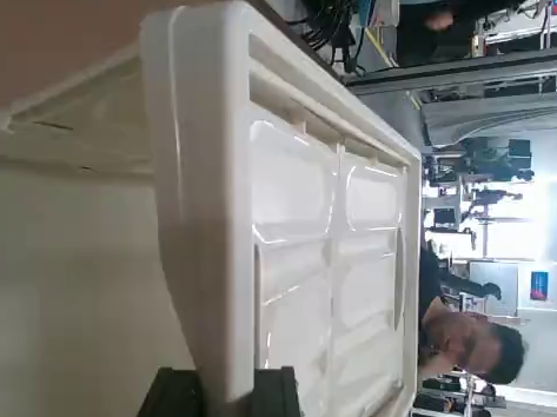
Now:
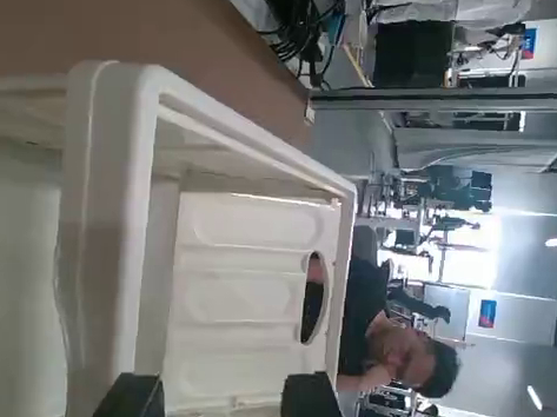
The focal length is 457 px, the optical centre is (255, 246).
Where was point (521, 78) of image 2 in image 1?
[553, 35]
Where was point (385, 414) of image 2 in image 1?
[441, 398]
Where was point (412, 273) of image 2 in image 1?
[455, 252]
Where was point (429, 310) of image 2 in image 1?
[477, 288]
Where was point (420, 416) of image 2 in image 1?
[478, 397]
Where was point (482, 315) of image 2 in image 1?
[533, 287]
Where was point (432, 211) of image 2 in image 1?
[471, 186]
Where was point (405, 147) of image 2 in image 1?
[436, 123]
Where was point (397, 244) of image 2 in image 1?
[436, 223]
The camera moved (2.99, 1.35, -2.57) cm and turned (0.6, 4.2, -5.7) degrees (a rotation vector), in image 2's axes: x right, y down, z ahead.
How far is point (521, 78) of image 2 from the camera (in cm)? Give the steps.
In image 1: (553, 35)
Lens distortion: small
Without the rotation = (553, 35) rotated by (-0.6, -4.2, 5.7) degrees = (524, 77)
Shift in x = 524 - 521 = 3 px, too small to triangulate
Estimated depth ≈ 558.7 cm
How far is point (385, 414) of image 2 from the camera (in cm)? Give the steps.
In image 1: (441, 398)
Lens distortion: small
Without the rotation = (441, 398) rotated by (-0.6, -4.2, 5.7) degrees = (388, 415)
Shift in x = 388 - 385 = 3 px, too small to triangulate
Estimated depth ≈ 692.8 cm
